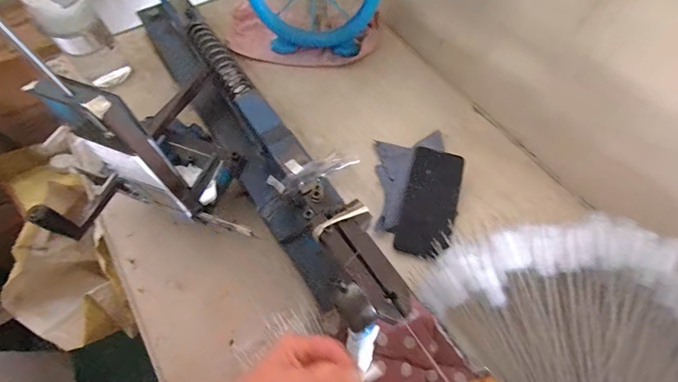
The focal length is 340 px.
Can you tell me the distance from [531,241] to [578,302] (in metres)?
0.093

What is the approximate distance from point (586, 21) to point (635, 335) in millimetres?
368

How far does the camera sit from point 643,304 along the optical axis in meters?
0.385

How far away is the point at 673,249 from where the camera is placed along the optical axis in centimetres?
38.1

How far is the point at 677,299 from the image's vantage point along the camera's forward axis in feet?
1.251

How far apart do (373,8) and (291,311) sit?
0.518 meters

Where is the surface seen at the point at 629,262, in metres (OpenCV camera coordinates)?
(0.332, 0.082, 0.385)

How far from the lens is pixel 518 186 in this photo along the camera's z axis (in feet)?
1.708

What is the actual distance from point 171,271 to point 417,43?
55.7 cm

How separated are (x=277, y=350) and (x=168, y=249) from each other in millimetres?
274

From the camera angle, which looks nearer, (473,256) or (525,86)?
(473,256)

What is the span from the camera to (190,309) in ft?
1.454

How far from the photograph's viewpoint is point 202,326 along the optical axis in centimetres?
43.3

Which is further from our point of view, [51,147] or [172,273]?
[51,147]

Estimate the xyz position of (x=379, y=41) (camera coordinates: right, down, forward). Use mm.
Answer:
(78, -290, 654)

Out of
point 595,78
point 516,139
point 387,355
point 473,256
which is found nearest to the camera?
point 387,355

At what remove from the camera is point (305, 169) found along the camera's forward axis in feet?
1.093

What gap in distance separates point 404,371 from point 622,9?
453 millimetres

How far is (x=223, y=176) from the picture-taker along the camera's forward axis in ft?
1.494

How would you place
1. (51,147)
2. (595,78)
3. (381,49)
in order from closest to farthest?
(595,78) < (381,49) < (51,147)

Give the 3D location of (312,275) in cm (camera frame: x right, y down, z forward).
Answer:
(-3.3, 10.6, 42.4)

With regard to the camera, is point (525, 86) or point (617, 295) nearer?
point (617, 295)

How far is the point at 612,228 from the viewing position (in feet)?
1.300
